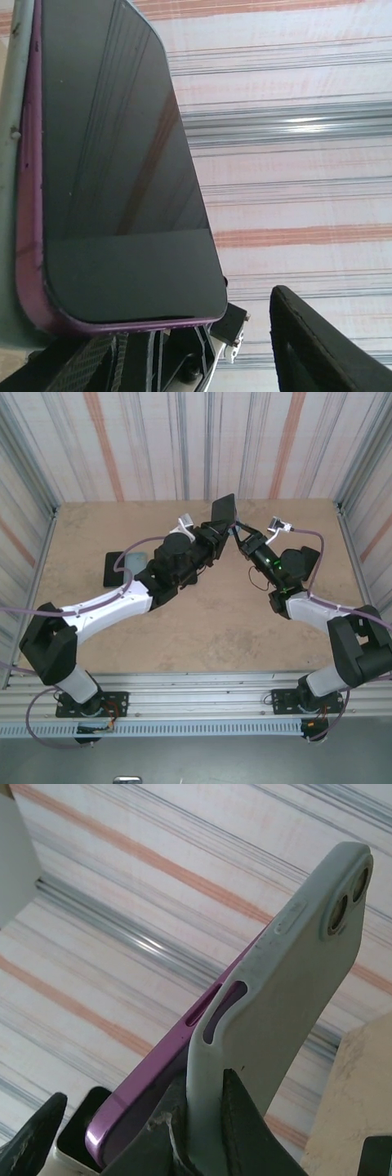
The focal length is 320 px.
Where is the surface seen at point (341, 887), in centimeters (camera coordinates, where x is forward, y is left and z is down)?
(11.7, -5.4, -3.4)

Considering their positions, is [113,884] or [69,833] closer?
[69,833]

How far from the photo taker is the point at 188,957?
882mm

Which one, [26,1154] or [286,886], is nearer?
[26,1154]

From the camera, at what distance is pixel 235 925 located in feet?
2.251

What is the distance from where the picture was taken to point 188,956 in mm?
881

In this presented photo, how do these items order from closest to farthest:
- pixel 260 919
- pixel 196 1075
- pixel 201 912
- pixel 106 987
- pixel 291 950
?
1. pixel 196 1075
2. pixel 291 950
3. pixel 260 919
4. pixel 201 912
5. pixel 106 987

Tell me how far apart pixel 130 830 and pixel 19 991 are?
49.3 cm

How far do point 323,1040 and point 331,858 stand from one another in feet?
2.630

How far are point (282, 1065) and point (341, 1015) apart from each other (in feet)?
2.255

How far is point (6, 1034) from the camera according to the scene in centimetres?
77.5

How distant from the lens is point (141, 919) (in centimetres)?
86.4

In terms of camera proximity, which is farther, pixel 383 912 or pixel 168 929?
pixel 168 929

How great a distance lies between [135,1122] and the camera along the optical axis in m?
0.091

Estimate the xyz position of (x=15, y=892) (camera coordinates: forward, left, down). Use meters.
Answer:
(2.116, 1.185, -0.576)

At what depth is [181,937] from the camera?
83.4 cm

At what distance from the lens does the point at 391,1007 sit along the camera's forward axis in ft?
2.111

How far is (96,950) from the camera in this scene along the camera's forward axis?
89.2 centimetres

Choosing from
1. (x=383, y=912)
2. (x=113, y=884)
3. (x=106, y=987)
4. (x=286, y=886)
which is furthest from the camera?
(x=106, y=987)

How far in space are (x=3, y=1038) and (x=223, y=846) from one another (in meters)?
0.664

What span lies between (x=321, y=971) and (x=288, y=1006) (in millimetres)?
26

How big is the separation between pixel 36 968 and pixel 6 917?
1.766 metres

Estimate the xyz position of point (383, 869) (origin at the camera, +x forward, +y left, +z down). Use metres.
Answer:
(0.429, -0.256, -0.151)
